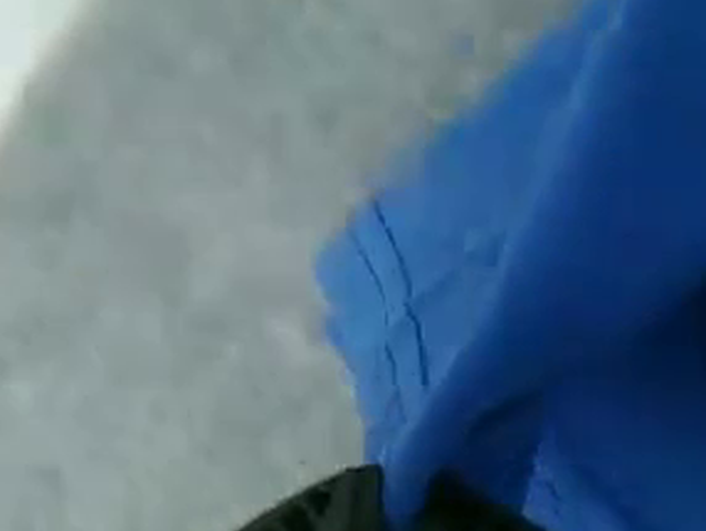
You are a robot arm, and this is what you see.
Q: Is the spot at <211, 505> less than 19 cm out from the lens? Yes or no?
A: No.
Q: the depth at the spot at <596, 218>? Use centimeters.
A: The estimated depth of the spot at <596, 218> from the camera is 15.3 cm.
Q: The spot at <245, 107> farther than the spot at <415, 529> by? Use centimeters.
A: In this image, the spot at <245, 107> is behind the spot at <415, 529> by roughly 12.7 cm.
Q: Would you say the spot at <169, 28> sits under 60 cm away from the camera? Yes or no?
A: Yes.
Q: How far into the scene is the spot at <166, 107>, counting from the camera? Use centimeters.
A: The spot at <166, 107> sits 26.3 cm from the camera.
